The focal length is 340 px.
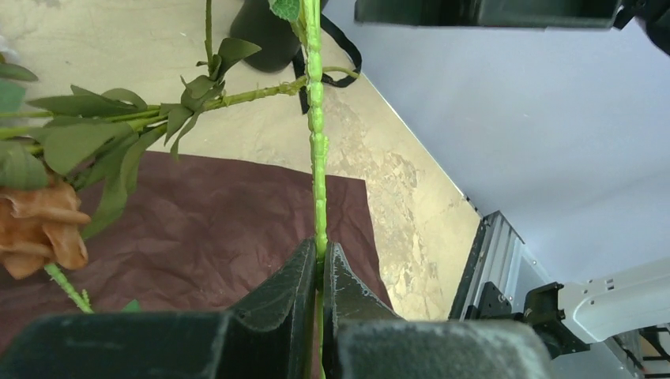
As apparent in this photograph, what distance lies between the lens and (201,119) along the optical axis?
0.413 m

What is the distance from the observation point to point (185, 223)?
1.143 ft

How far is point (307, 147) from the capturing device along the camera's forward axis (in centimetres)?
50.0

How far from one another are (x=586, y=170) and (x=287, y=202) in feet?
1.830

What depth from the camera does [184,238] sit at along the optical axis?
1.122 ft

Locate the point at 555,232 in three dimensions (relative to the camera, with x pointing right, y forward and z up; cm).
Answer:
(45.9, 71.7, -8.9)

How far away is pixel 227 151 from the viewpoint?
416 millimetres

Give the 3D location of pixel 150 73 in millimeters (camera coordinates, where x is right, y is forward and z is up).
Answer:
(-222, 397, 137)

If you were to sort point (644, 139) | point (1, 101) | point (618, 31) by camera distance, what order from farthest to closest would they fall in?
point (644, 139) → point (618, 31) → point (1, 101)

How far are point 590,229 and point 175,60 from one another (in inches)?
31.10

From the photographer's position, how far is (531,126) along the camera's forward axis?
2.063ft

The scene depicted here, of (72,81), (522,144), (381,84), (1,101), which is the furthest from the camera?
(381,84)

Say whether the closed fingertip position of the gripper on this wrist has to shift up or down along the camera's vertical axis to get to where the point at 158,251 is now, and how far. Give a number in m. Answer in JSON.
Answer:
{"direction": "down", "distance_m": 0.034}

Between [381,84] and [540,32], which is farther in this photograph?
[381,84]

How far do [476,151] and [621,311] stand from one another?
0.388 metres

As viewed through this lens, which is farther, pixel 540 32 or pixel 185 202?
pixel 540 32

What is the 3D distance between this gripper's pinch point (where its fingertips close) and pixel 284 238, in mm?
271

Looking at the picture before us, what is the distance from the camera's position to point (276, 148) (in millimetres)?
465

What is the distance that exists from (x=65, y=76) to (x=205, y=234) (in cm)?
21.2

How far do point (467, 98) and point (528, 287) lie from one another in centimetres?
40.9

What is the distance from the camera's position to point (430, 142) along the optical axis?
2.449ft

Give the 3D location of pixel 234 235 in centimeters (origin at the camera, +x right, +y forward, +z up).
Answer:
(-11.5, 37.4, -4.9)

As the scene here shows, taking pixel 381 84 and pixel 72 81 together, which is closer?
pixel 72 81

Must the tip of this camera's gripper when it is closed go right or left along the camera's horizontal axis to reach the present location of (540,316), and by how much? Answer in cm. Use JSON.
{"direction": "right", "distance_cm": 28.2}

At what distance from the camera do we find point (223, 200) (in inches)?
15.05

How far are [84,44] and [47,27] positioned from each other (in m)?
0.033

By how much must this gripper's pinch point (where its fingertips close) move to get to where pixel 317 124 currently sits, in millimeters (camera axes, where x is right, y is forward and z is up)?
(-1, -25, 48)
